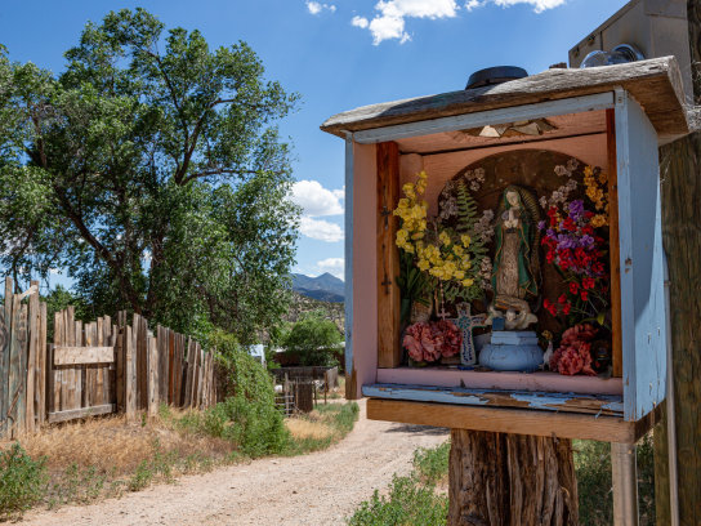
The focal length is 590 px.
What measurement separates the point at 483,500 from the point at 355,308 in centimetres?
111

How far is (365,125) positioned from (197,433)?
31.0 feet

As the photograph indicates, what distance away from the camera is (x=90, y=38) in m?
18.1

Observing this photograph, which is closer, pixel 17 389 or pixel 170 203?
pixel 17 389

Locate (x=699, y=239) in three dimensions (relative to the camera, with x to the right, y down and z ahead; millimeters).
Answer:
(2021, -138, 3400)

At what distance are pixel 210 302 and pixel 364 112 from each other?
15545mm

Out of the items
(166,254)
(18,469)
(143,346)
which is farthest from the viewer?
(166,254)

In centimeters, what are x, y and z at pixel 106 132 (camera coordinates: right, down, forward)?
(-637, -341, 1564)

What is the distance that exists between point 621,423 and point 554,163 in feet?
4.70

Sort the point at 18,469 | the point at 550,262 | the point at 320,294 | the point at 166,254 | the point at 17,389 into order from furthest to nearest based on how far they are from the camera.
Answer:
the point at 320,294 > the point at 166,254 > the point at 17,389 > the point at 18,469 > the point at 550,262

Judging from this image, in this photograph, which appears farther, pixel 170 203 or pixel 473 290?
pixel 170 203

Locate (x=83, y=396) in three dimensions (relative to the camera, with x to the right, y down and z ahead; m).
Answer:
(-4.29, 2.14, 9.64)

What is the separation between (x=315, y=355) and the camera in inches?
1091

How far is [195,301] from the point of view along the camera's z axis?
16.3 metres

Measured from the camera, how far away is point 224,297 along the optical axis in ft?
57.8

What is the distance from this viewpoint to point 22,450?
735cm

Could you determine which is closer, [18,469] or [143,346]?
[18,469]

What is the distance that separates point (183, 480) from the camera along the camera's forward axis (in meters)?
8.52

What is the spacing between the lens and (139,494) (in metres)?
7.60

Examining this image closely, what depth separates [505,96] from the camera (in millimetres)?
2243

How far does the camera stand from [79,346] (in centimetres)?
955

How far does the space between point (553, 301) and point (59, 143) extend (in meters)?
16.0

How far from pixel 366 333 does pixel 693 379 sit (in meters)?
2.00
